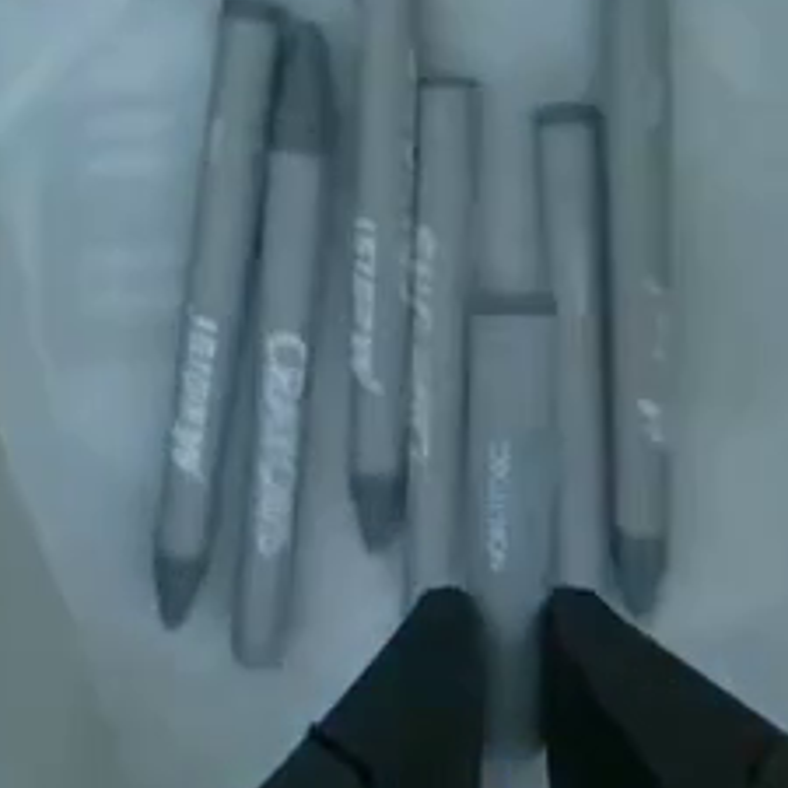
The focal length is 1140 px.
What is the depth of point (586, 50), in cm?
15.2
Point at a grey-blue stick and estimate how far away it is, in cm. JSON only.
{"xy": [232, 162], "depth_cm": 15.0}
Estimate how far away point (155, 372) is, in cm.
16.6
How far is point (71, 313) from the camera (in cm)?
16.3
